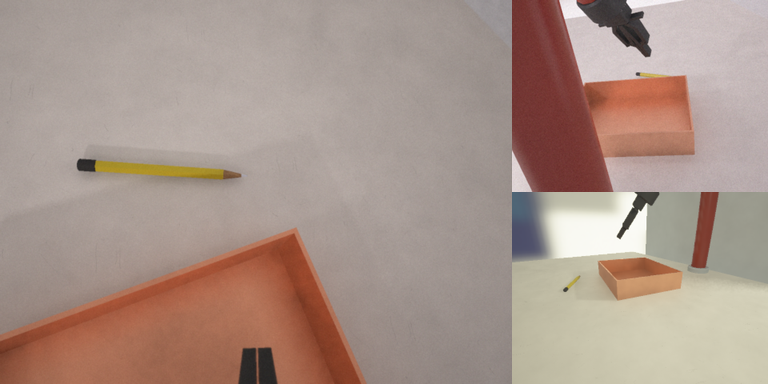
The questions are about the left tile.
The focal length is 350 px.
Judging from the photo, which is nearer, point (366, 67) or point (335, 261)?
point (335, 261)

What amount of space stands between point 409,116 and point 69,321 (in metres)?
0.38

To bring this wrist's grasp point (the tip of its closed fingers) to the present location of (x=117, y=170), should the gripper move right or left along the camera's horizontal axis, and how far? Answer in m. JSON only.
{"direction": "left", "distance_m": 0.121}

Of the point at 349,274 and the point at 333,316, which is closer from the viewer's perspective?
the point at 333,316

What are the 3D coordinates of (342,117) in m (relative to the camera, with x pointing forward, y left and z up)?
(0.385, -0.094, 0.082)

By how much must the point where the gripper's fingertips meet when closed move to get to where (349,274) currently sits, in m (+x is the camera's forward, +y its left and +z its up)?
(0.174, -0.083, -0.004)

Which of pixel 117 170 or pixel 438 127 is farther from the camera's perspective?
pixel 438 127

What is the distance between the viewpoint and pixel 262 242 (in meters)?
0.26

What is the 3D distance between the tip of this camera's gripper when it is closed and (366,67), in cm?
37.5

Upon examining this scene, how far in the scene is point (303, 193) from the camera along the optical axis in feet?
1.11

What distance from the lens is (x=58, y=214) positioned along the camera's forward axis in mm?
291

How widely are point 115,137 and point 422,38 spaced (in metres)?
0.40

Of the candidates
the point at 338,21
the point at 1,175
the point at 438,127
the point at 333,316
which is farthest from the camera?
the point at 338,21

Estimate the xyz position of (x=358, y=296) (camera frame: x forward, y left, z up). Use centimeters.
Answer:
(31.1, -9.0, -9.2)

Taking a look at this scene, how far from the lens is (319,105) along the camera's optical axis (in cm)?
38.5

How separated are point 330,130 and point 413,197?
0.358 ft

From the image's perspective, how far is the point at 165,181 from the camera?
0.32 metres

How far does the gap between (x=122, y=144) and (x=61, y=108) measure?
0.218 feet

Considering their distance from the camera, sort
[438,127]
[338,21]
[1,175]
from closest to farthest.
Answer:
[1,175], [438,127], [338,21]

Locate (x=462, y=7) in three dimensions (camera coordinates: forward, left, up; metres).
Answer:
(0.500, -0.292, 0.261)

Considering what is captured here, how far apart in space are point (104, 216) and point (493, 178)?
0.40 meters

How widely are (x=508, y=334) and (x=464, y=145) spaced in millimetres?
198

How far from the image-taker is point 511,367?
312 millimetres

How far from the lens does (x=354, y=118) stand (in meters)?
0.39

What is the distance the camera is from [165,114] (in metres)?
0.34

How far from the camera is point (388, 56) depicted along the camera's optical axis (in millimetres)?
434
